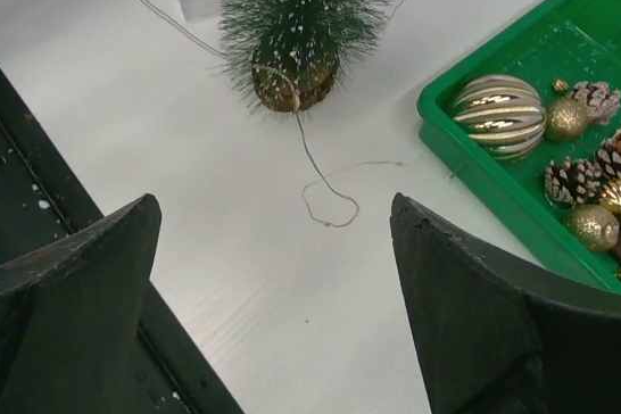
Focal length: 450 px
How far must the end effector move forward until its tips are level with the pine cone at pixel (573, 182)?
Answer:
12.1 cm.
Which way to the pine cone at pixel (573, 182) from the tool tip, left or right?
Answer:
Right.
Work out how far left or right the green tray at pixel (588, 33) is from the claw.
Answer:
Right 30.7 cm.
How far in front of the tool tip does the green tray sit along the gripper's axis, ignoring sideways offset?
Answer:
28.8 cm.
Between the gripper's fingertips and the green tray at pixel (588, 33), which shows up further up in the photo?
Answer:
The green tray at pixel (588, 33).
